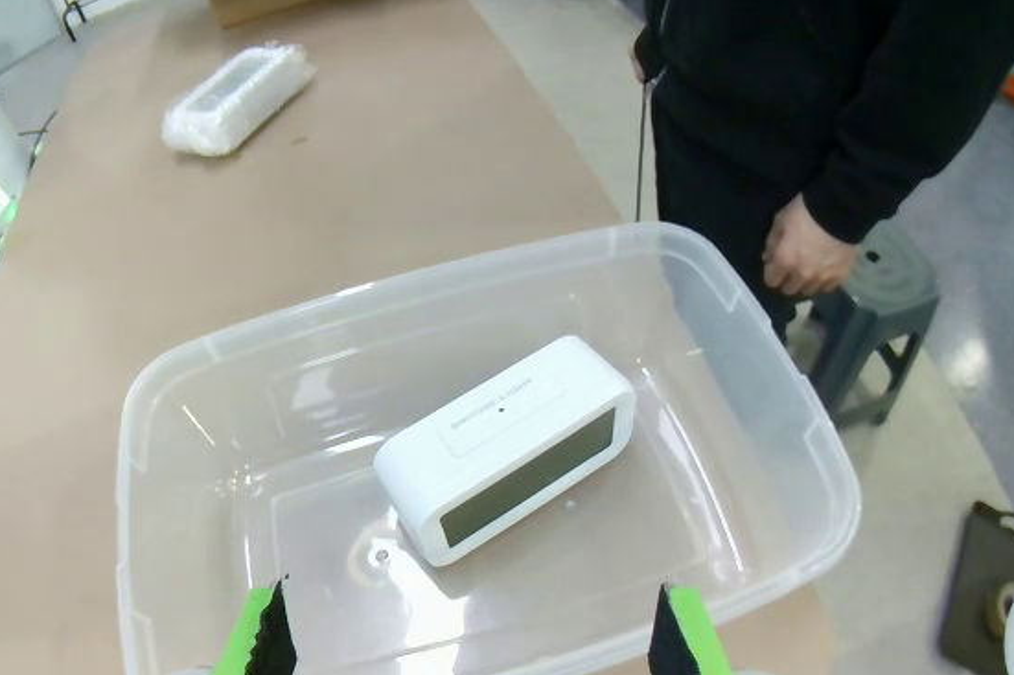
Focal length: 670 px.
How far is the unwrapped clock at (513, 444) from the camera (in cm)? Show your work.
Real size ≈ 13.2 cm
Edge pixels: (398, 514), (624, 379)
Size in pixels = √((624 − 398)² + (514 − 379)²) = 263 px
Distance from the camera = focal length × real size / size in pixels = 670 × 13.2 / 263 = 33.6 cm
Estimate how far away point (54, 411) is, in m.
0.469
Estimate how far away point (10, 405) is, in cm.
48.0
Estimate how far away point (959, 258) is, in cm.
156.1
